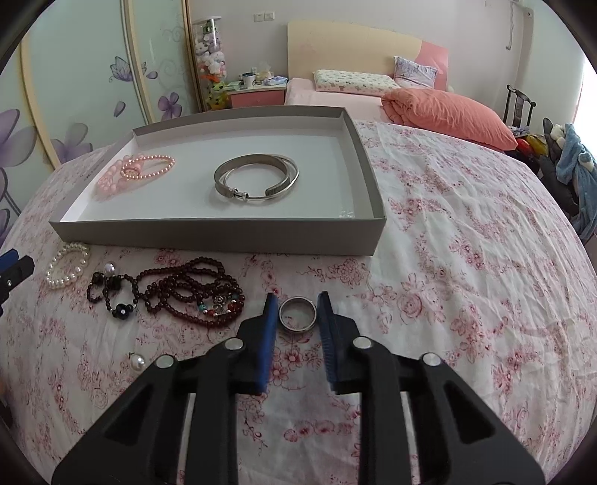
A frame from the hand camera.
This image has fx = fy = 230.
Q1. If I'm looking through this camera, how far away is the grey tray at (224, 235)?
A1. ~137 mm

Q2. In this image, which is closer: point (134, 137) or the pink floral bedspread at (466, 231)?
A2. the pink floral bedspread at (466, 231)

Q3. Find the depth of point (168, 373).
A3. ~58 mm

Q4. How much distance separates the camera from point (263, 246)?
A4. ~145 mm

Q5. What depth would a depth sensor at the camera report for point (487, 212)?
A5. ~183 mm

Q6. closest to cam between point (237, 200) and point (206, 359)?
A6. point (206, 359)

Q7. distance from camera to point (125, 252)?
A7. ~156 mm

